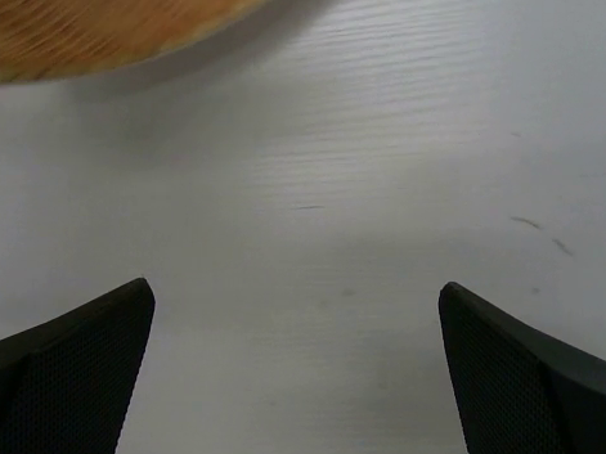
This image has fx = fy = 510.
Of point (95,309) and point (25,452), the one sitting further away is point (95,309).
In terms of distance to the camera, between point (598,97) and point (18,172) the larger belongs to point (18,172).
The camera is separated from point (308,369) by 291 mm.
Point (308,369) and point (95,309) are 193 mm apart.
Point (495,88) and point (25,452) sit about 246 mm from each other.
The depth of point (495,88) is 252 mm.
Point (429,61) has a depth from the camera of 259 mm.
